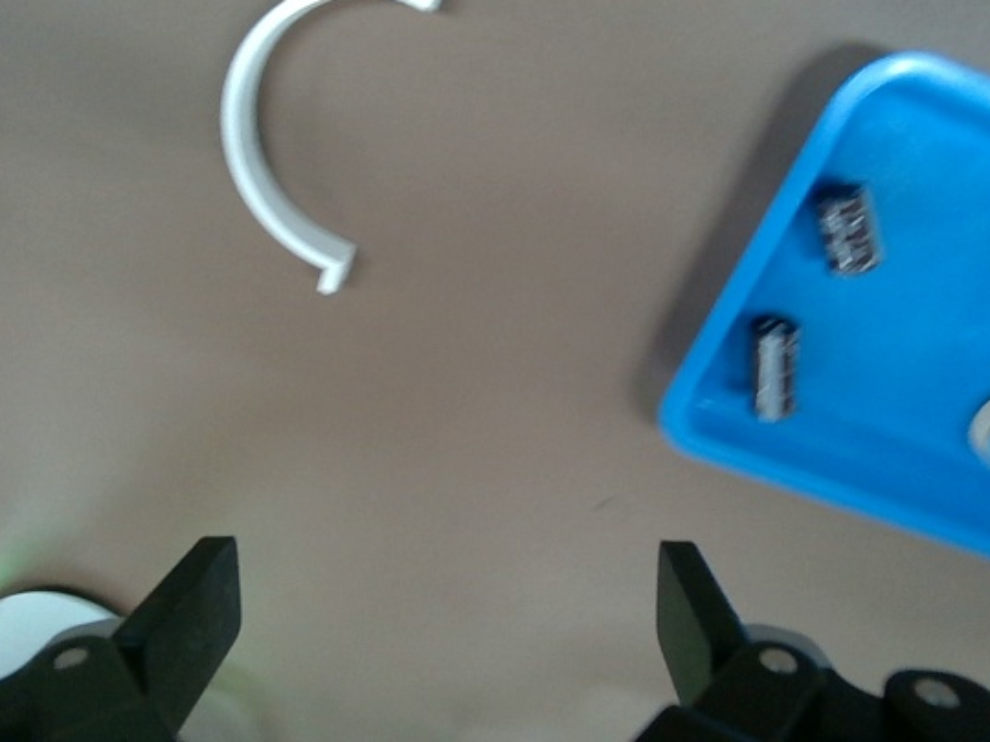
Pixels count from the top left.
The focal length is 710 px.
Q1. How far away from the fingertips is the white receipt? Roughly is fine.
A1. White receipt not visible

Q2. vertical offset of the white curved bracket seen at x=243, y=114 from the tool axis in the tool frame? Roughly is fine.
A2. Up by 15 cm

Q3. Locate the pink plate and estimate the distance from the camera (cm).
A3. Not in the image

